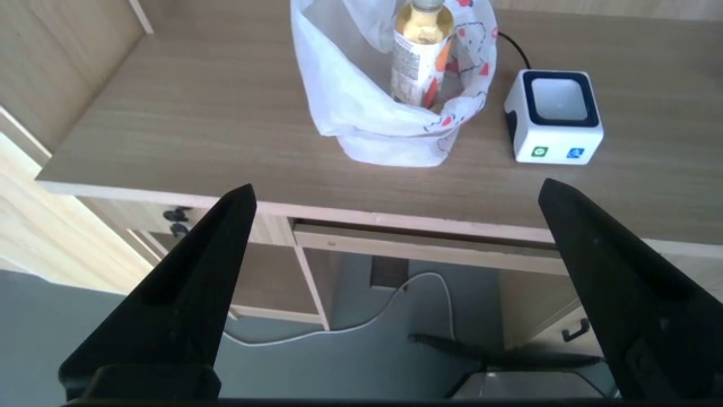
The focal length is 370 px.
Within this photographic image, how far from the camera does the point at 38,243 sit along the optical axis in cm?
81.6

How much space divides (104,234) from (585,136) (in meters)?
0.80

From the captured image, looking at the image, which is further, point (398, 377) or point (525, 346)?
point (398, 377)

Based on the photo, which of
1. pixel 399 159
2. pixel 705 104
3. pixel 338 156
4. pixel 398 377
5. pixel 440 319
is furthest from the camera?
pixel 440 319

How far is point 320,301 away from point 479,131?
0.53m

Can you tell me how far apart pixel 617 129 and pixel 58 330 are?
4.800 feet

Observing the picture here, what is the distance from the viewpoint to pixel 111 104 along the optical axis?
0.56m

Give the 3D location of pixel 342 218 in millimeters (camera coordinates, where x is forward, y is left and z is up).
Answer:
(461, 19, -6)

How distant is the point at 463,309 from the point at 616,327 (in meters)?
1.07

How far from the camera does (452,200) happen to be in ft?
1.51

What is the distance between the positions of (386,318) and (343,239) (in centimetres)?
60.8

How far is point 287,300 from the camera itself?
1009 millimetres

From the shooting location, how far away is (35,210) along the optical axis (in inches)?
26.10

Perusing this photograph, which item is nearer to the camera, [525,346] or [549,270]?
[549,270]

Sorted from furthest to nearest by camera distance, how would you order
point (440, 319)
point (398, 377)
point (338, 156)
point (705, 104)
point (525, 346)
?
point (440, 319)
point (398, 377)
point (525, 346)
point (705, 104)
point (338, 156)

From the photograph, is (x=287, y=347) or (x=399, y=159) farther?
(x=287, y=347)

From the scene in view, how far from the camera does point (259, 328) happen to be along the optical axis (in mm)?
1088

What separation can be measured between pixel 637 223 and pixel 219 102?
57.9 cm

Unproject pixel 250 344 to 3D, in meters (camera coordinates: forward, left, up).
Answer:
(1.064, 0.304, -0.367)

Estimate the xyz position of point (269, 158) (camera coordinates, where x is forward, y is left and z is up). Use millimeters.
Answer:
(497, 117, 73)

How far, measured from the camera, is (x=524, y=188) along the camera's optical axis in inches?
18.47

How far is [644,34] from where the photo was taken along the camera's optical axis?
0.65m

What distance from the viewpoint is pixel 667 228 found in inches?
17.27
